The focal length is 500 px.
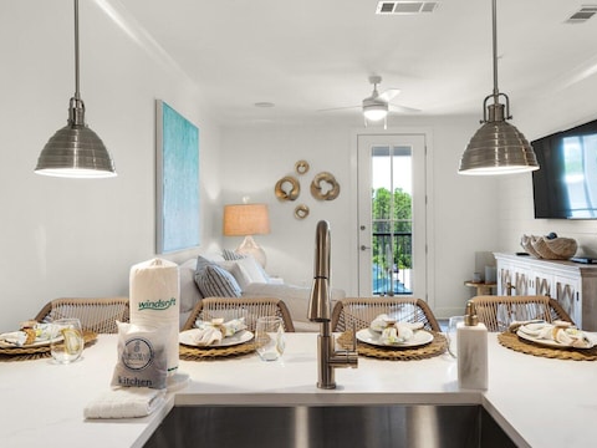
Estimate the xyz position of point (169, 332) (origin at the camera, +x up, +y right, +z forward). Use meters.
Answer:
(-0.26, -0.30, 1.19)

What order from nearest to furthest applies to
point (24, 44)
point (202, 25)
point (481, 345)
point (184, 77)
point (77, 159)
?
1. point (481, 345)
2. point (77, 159)
3. point (24, 44)
4. point (202, 25)
5. point (184, 77)

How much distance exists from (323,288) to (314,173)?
202 inches

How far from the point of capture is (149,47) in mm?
3542

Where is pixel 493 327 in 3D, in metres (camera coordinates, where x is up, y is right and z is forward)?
(-0.43, 0.80, 2.05)

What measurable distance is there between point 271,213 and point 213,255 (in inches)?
67.6

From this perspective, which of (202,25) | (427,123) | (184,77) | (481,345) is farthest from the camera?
(427,123)

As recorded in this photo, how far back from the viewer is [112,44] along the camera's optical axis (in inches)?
117

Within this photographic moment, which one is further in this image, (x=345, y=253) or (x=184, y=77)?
(x=345, y=253)

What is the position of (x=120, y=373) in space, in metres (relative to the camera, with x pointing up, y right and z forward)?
(-0.33, -0.39, 1.12)

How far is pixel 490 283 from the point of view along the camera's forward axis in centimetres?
569

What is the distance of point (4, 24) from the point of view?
6.55 feet

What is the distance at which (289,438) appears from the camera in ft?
3.84

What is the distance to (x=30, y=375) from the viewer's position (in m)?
1.29

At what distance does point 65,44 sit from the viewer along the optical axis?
8.04 feet

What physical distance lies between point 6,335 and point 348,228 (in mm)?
4868

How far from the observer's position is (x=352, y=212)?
6165mm

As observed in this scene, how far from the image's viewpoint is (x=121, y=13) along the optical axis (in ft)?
9.90

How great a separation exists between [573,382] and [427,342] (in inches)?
16.0

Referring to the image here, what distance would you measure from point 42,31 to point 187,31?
4.04 feet

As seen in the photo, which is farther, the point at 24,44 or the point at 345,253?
the point at 345,253

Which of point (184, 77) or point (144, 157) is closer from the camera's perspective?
point (144, 157)

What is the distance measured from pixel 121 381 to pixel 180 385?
0.44ft
